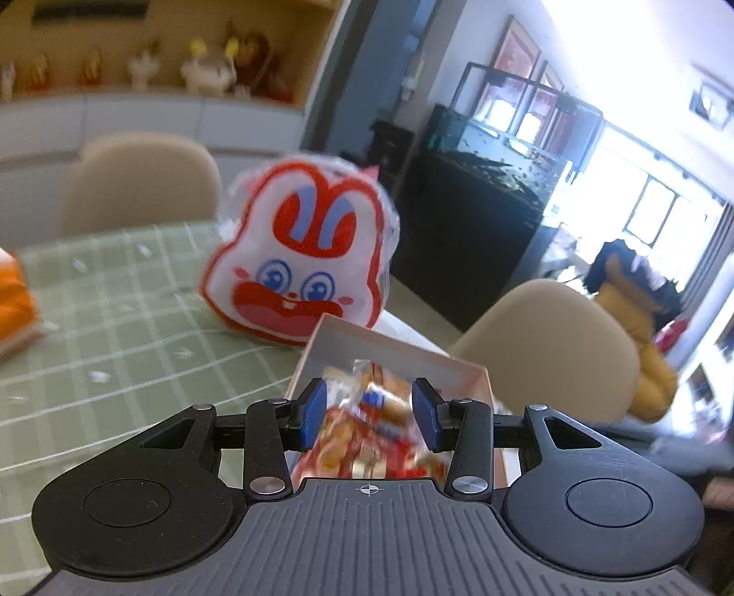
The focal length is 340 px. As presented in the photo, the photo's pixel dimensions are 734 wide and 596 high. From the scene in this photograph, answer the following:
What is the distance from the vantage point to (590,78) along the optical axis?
2.604 metres

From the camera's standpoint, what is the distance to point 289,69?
1177 mm

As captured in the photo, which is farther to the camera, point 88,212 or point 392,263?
point 392,263

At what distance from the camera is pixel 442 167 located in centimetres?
206.7

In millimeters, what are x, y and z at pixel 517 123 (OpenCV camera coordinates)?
(1314, -1588, 2528)

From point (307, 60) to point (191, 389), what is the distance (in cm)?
134.1

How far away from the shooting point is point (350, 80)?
262.5cm

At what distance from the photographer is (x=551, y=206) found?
176.7cm

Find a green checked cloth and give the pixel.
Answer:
(115,321)

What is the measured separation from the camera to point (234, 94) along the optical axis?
1060 mm

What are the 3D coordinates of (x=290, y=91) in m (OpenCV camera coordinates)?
(-0.322, -0.877, 1.201)

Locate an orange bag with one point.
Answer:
(14,303)

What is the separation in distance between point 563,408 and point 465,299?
1.560 m

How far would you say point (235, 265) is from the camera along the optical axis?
1.079 feet

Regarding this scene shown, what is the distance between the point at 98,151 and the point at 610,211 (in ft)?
15.277

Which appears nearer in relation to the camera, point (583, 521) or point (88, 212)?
point (583, 521)

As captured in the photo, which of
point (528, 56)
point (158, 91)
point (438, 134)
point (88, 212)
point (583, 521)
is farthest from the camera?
point (528, 56)

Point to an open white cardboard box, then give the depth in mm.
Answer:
(395, 349), 368 mm

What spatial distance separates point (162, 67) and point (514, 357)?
1500mm

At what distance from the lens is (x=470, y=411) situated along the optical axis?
9.3 centimetres
